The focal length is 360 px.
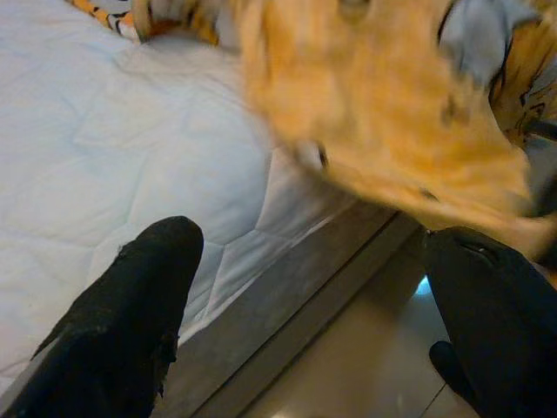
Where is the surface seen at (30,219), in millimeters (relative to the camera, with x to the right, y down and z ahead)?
(-227, 8, 321)

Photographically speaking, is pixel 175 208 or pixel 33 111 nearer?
pixel 175 208

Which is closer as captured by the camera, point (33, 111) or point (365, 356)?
point (33, 111)

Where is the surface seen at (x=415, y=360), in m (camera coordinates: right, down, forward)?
(0.301, 0.339, 0.805)

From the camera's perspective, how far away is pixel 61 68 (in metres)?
0.439

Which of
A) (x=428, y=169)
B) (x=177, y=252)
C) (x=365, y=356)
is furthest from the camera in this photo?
(x=365, y=356)

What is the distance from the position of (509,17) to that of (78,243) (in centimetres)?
48.1

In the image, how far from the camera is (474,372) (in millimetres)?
74

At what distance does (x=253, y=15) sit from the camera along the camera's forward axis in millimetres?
383

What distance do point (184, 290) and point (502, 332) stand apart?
0.071 meters

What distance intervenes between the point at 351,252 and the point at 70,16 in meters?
0.552

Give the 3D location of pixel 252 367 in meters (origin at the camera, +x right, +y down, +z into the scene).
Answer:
(-0.047, 0.252, 0.571)

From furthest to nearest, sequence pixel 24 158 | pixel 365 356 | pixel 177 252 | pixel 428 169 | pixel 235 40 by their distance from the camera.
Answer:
pixel 365 356, pixel 235 40, pixel 24 158, pixel 428 169, pixel 177 252

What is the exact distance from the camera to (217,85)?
0.391 metres

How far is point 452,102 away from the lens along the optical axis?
32.9 centimetres

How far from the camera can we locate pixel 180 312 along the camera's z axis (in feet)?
0.287

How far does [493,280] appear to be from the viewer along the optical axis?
0.072 m

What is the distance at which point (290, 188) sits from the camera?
365 millimetres

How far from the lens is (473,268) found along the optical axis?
0.079 metres

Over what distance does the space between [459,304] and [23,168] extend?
1.347 ft

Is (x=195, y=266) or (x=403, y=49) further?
(x=403, y=49)

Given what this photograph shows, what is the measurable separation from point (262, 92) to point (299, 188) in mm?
106

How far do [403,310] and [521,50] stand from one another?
618 mm
